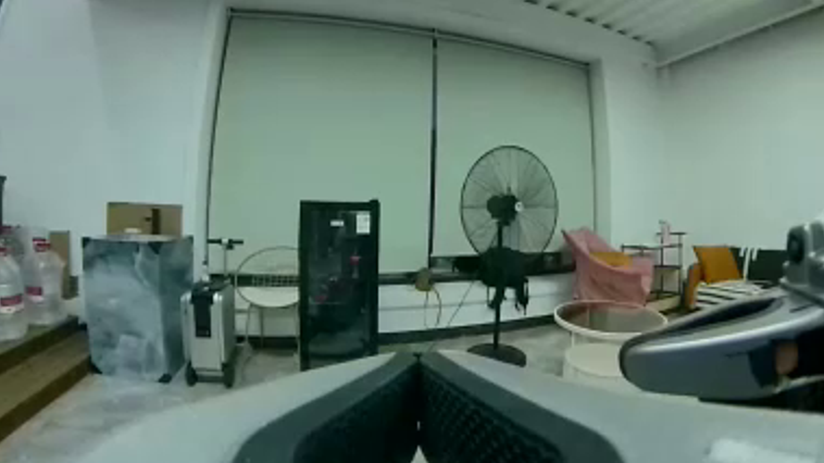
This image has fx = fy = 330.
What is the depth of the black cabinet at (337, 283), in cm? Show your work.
Real size: about 38.1 cm
Edges: (298, 283), (377, 283)
Apparent size = 377 - 298 = 79 px
Depth = focal length * real size / apparent size = 330 * 38.1 / 79 = 159.2 cm
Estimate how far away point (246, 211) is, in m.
2.351
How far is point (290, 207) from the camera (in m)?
2.451
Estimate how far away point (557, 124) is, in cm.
313.8
